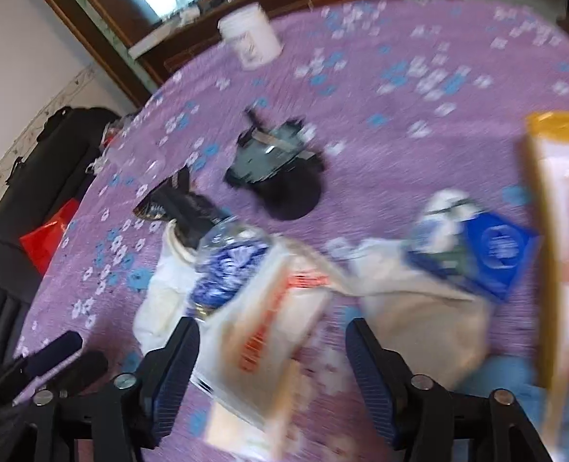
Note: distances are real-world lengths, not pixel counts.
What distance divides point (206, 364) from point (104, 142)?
1.370 m

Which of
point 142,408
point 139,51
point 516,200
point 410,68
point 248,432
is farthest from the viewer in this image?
point 139,51

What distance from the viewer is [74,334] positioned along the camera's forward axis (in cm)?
18.6

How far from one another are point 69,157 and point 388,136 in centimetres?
142.9

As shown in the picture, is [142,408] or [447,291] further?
[447,291]

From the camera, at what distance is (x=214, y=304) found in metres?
0.178

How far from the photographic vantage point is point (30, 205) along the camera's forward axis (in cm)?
93.4

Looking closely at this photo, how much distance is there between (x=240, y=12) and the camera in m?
0.432

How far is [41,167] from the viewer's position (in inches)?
39.55

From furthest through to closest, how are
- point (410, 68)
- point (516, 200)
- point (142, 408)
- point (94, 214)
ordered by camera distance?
point (94, 214) > point (410, 68) > point (516, 200) > point (142, 408)

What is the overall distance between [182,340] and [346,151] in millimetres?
219

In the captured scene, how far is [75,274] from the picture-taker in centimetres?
35.0

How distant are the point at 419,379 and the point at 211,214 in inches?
8.45

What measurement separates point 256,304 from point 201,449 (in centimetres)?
11.5

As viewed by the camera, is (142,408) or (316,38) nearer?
(142,408)

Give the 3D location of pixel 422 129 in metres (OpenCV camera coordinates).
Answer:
(0.126, -0.093, 0.239)

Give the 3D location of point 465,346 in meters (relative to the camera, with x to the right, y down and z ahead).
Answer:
(0.083, 0.051, 0.110)

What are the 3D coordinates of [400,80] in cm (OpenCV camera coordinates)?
(13.7, -17.7, 29.8)

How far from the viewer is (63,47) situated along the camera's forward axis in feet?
3.780

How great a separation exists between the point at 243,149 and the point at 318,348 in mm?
159

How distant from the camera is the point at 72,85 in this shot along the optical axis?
127.1cm

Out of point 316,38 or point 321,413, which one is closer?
point 321,413

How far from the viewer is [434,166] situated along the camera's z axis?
21.2cm
